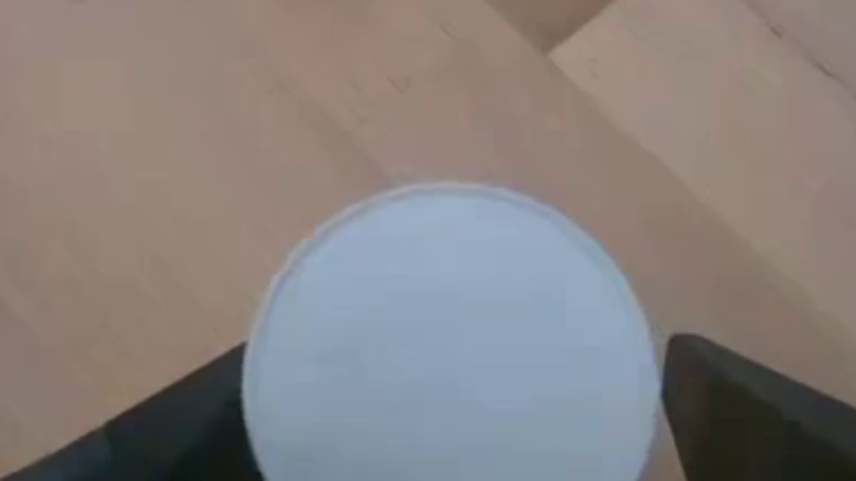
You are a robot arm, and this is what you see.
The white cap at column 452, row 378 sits 1.2 inches from the gripper's fingertips.
